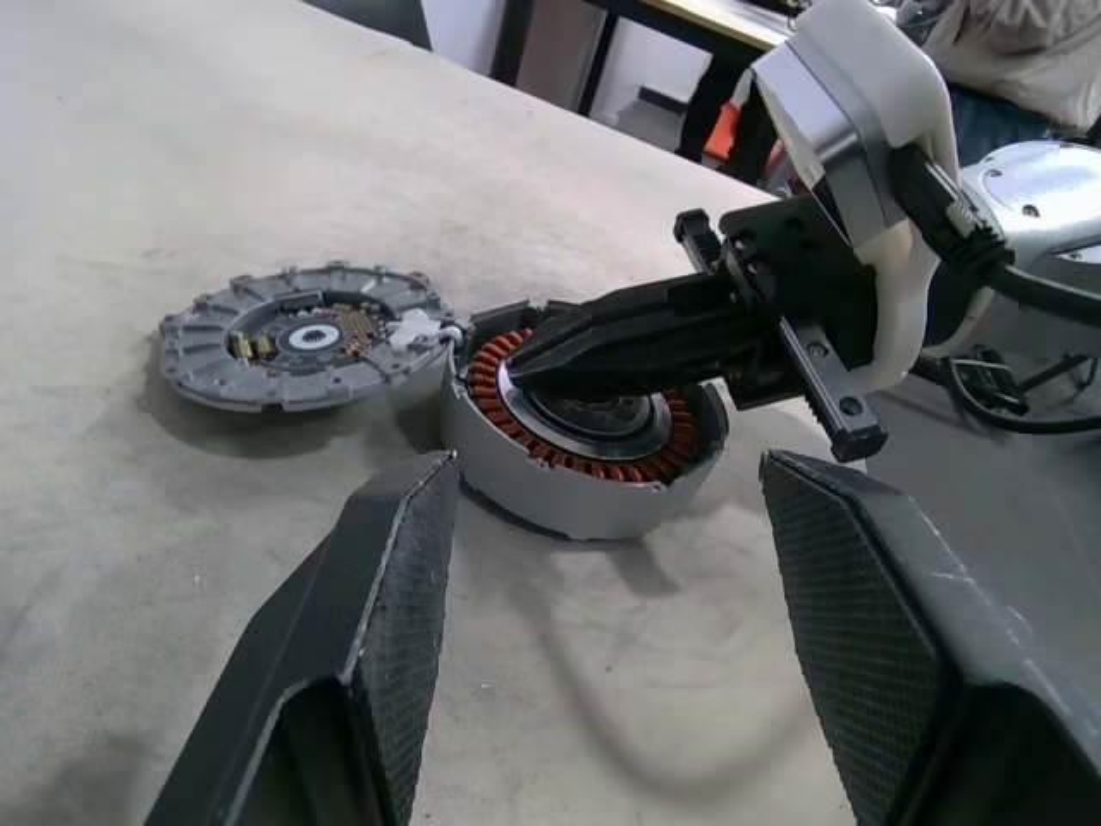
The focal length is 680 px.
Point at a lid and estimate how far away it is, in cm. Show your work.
Position in the image: (296, 339)
Endpoints: (161, 360), (453, 315)
Span in pixels = √((453 - 161)² + (360 - 315)²) = 295 px
True span ≈ 8.6 cm
Depth = focal length · true span / span in pixels = 680 · 8.6 / 295 = 19.8 cm
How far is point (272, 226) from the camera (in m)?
0.285
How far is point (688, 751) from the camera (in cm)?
15.5
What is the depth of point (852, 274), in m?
0.181
